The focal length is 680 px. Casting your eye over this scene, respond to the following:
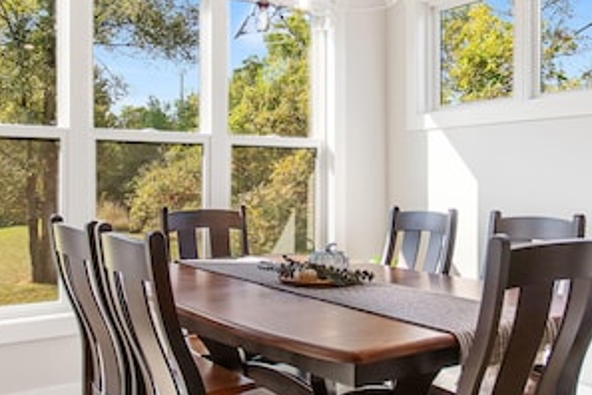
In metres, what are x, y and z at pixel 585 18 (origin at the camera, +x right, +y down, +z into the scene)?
(1.42, -0.87, 3.26)

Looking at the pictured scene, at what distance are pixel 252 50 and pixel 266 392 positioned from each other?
7.88 ft

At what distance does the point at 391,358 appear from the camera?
1.49m

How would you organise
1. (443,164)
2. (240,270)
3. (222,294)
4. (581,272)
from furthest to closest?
(443,164), (240,270), (222,294), (581,272)

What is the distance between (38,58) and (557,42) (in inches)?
101

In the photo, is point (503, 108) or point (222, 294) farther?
point (503, 108)

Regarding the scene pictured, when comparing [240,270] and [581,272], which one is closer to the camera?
[581,272]

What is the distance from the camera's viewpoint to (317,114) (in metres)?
4.26

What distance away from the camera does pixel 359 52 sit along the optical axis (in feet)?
13.9

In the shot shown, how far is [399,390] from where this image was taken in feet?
6.97

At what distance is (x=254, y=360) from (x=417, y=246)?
0.97m

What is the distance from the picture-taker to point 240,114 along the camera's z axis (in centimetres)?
393

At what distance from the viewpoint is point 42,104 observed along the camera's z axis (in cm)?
336

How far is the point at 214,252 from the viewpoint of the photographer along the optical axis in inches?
127

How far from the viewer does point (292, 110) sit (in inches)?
164

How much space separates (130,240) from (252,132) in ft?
8.13

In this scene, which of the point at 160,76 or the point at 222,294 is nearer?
the point at 222,294

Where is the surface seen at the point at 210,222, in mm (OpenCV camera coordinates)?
(-398, 116, 3257)

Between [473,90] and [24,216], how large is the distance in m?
2.47

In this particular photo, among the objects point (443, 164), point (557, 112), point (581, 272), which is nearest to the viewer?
point (581, 272)

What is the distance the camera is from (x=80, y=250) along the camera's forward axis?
1.87 meters

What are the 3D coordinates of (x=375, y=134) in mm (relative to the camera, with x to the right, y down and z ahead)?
(512, -400, 4314)

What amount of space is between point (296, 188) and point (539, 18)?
5.51ft
